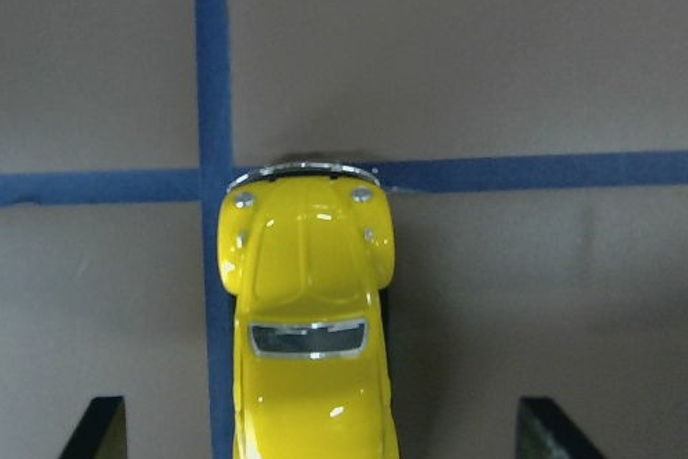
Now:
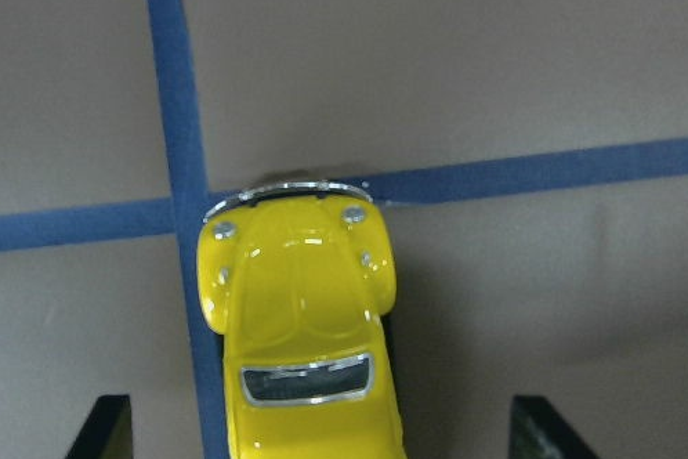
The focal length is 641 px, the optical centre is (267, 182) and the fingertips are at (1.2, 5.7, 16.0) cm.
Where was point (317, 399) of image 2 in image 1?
[315, 354]
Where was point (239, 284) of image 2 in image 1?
[254, 249]
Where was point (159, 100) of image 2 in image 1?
[196, 79]
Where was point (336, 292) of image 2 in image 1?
[340, 263]
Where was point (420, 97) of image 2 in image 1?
[433, 97]
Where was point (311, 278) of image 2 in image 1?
[318, 249]
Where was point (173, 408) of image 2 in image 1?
[184, 360]
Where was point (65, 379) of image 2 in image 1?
[91, 325]
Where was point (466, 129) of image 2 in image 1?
[471, 128]
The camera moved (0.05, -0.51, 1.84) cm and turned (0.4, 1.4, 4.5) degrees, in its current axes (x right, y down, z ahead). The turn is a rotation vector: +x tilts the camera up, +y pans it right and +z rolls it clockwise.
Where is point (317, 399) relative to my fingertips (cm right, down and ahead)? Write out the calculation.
Match in image 1: (315, 354)
Lens distortion: small
Without the rotation = (315, 354) rotated by (-0.4, -1.4, -4.5) degrees = (313, 355)
Disparity in y = 355 − 399 = -44 px
Pixels from centre = 355 − 182 = 173 px
Depth = (focal length × move down − pixels from centre × move ahead) / disparity = (641 × (-0.51) − 173 × 1.84) / (-44) = (-326.91 − 318.32) / (-44) = -645.23 / (-44) = 14.7 cm
Right of the camera = (x − centre x) × depth / focal length = (317 − 267) × 14.7 / 641 = 1.1 cm
Down from the camera = (y − centre y) × depth / focal length = (399 − 182) × 14.7 / 641 = 5.0 cm
Offset = (right, down, depth) − fingertips = (1.1, 5.0, 14.7) − (1.2, 5.7, 16.0) = (-0.1, -0.7, -1.3) cm
Is that point where the fingertips would close? yes
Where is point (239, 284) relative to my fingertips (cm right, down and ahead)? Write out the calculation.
Match in image 1: (254, 249)
Lens distortion: small
Without the rotation = (254, 249) rotated by (-0.4, -1.4, -4.5) degrees = (244, 255)
Disparity in y = 255 − 284 = -29 px
Pixels from centre = 255 − 182 = 73 px
Depth = (focal length × move down − pixels from centre × move ahead) / disparity = (641 × (-0.51) − 73 × 1.84) / (-29) = (-326.91 − 134.32) / (-29) = -461.23 / (-29) = 15.9 cm
Right of the camera = (x − centre x) × depth / focal length = (239 − 267) × 15.9 / 641 = -0.7 cm
Down from the camera = (y − centre y) × depth / focal length = (284 − 182) × 15.9 / 641 = 2.5 cm
Offset = (right, down, depth) − fingertips = (-0.7, 2.5, 15.9) − (1.2, 5.7, 16.0) = (-1.9, -3.2, -0.1) cm
Is that point where the fingertips would close? no
